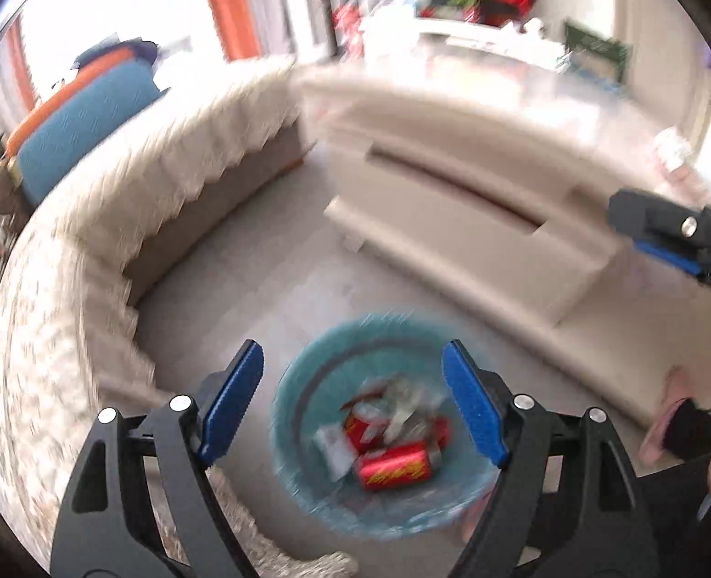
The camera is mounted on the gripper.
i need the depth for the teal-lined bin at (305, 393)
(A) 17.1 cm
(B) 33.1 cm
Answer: B
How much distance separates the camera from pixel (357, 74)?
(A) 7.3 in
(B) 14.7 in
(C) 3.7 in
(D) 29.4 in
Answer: B
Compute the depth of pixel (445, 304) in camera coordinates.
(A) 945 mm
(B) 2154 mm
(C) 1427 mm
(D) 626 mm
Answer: D
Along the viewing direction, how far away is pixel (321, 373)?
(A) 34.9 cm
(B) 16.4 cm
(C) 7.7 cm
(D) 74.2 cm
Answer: A
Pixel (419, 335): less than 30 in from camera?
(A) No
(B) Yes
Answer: B
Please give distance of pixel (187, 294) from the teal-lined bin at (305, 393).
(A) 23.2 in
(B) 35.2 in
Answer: A
